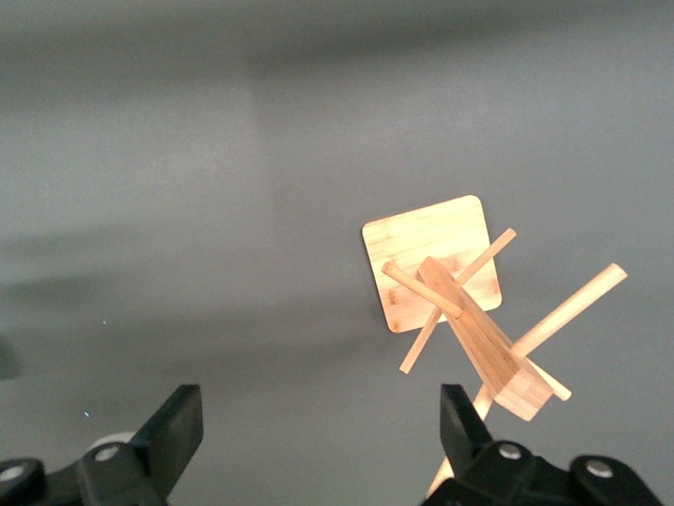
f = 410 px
Question: Is distance camera to pixel (521, 240) smaller than 40 cm? Return a boolean.
Answer: false

Question: Is the separation between pixel (232, 154) and the camera under 100 cm? Return a boolean.
Answer: true

Question: Could you check which is nearer to the camera, pixel (369, 166) or pixel (234, 456)?
Answer: Pixel (369, 166) sits closer.

Question: Estimate depth: pixel (163, 218). Use centimetres.
Answer: The depth is 57 cm.

Question: I'm wondering how far pixel (232, 154) is from pixel (643, 246). Use centimetres.
Answer: I'd say 58 cm.

Question: How far does pixel (369, 166) sit from pixel (484, 267), in centimetres?
Answer: Somewhere around 21 cm.

Question: the depth at pixel (643, 246), in centimetres?
Answer: The camera is 55 cm from pixel (643, 246).

